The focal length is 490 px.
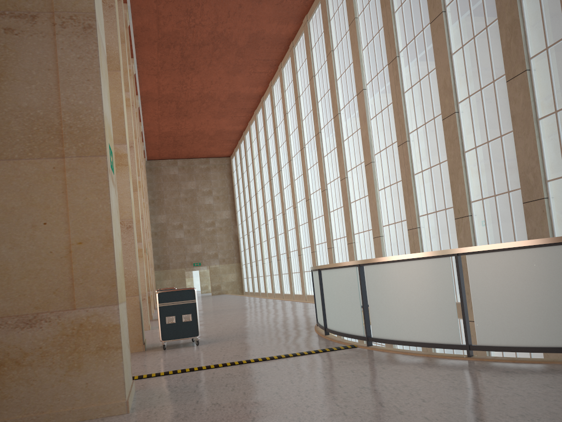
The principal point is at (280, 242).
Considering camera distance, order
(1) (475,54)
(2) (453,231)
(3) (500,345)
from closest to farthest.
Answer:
(3) (500,345), (1) (475,54), (2) (453,231)

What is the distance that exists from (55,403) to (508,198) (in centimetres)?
1304

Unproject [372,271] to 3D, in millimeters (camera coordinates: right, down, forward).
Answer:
(1806, 566, 9541)

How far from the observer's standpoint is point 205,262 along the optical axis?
6047cm

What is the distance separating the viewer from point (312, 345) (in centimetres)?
1088

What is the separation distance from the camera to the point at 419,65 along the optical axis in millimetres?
18424

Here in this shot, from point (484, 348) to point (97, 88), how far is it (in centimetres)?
694

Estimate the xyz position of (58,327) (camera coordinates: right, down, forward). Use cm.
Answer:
(-294, 112, 642)

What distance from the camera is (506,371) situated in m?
6.70

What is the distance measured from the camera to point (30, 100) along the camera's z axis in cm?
661

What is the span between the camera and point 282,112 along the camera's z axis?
37.3m

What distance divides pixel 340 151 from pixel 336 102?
2.69 m

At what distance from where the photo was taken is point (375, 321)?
9.56 metres

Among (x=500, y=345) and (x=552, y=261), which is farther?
(x=500, y=345)

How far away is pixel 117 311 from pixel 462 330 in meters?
13.8

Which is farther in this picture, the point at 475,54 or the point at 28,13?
the point at 475,54

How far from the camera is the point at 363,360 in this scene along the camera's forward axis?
854 centimetres

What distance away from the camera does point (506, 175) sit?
565 inches

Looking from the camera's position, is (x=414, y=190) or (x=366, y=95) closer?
(x=414, y=190)

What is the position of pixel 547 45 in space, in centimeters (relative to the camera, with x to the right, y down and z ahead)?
(686, -507, 1251)

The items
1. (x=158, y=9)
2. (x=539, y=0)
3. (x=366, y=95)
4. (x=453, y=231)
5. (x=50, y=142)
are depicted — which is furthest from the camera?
(x=158, y=9)

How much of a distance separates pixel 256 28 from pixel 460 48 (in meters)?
18.2

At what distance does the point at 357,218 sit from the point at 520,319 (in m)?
18.1
